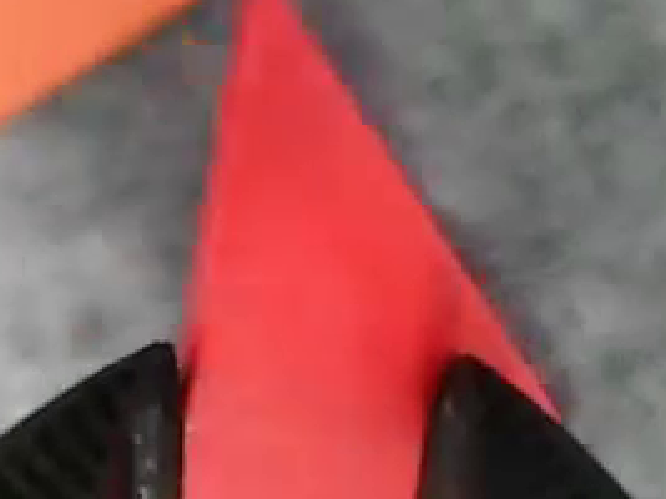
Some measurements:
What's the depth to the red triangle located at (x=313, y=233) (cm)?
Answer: Approximately 11.4 centimetres.
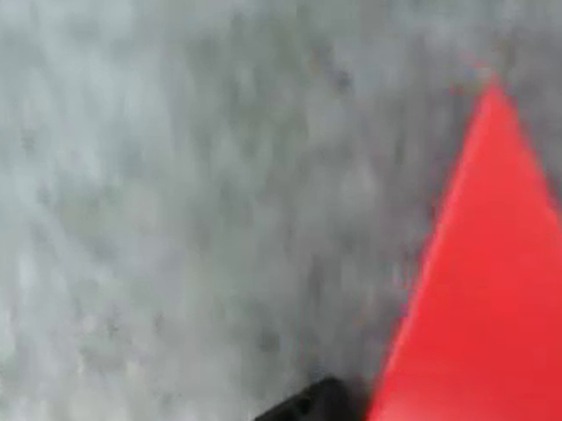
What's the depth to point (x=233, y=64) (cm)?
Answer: Approximately 9.9 centimetres.
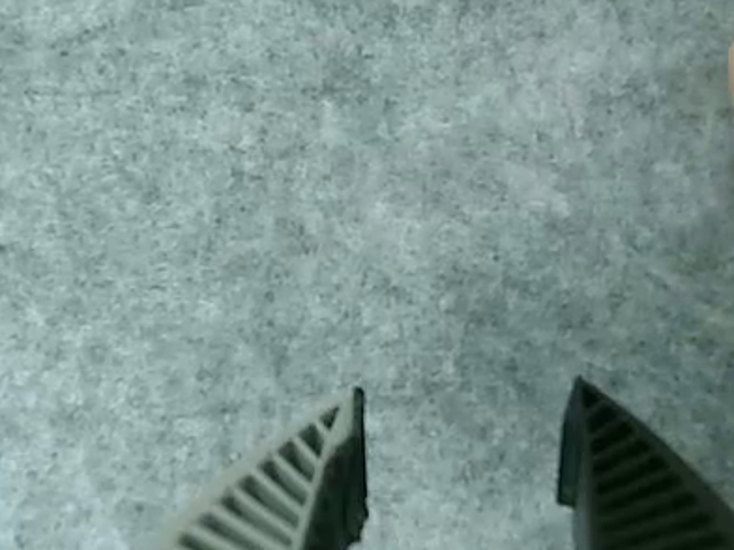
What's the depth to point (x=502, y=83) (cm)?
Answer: Approximately 17.4 centimetres.
